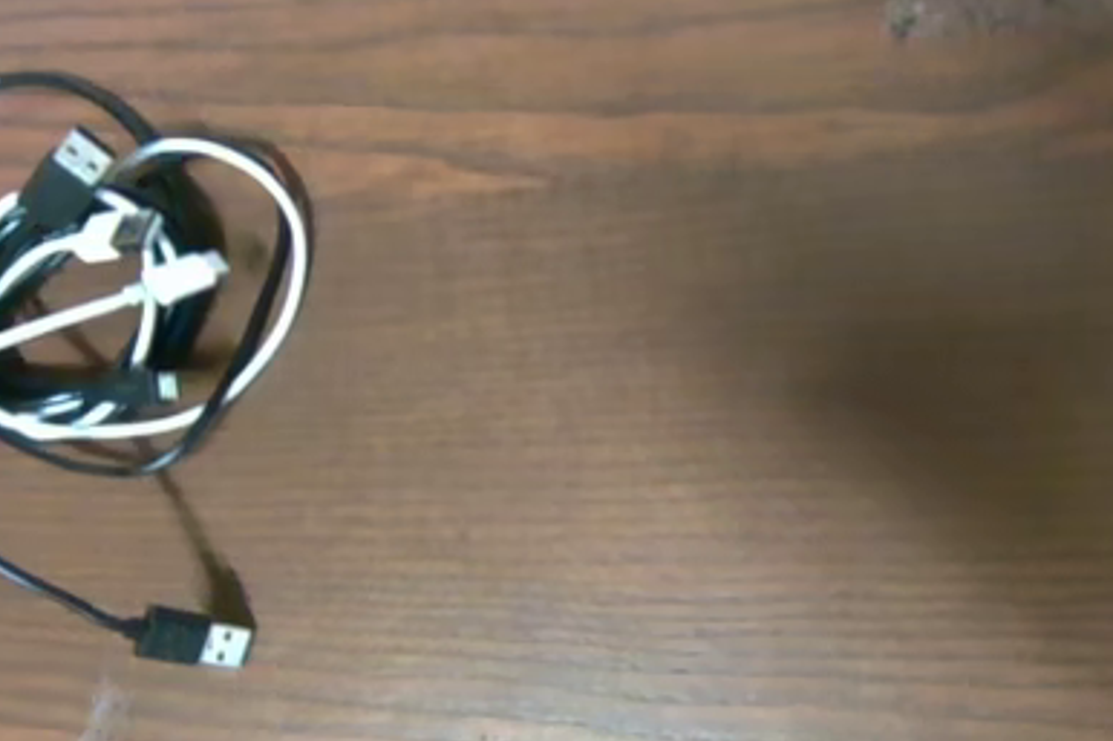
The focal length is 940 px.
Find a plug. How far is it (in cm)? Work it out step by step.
Position in the image: (185, 638)
Endpoints: (144, 630), (249, 648)
Size in pixels = √((249 − 144)² + (648 − 630)²) = 107 px
Actual size ≈ 3.0 cm
Depth = focal length × actual size ÷ size in pixels = 940 × 3.0 ÷ 107 = 26.4 cm
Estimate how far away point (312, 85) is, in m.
0.287
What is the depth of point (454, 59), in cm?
28.0
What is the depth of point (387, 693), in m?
0.260
